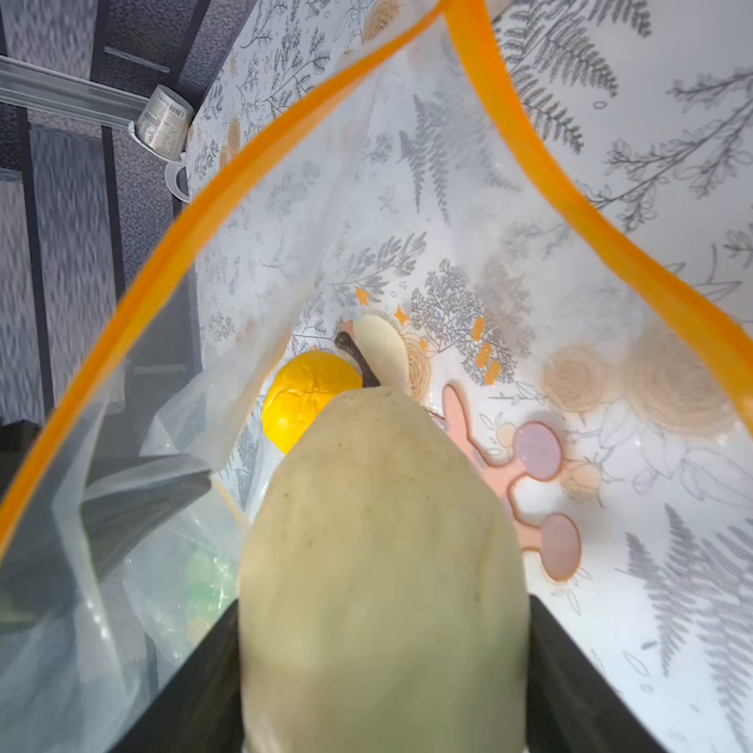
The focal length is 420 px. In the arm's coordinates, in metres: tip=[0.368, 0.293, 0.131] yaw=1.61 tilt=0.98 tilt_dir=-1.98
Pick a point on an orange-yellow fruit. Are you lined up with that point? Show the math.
Orange-yellow fruit: pixel (305, 397)
Where the gripper would land if lowered straight down: (625, 501)
Gap right in the image: about -0.152 m
Gap up in the image: about 0.026 m
Image right, in the arm's axes = (cos(yaw), sin(yaw)) = (cos(1.61), sin(1.61)) = (-0.039, 0.999)
Image up, in the arm's axes = (-sin(yaw), cos(yaw)) = (-0.999, -0.039)
Move = gap right * image right + gap up * image up = -0.152 * (-0.039, 0.999) + 0.026 * (-0.999, -0.039) = (-0.020, -0.153) m
Goal = tip + move = (0.368, 0.293) + (-0.020, -0.153) = (0.348, 0.140) m
Distance to move = sqrt((-0.020)^2 + (-0.153)^2) = 0.154 m
Lined up (within 0.02 m)? 0.154 >= 0.02, so no
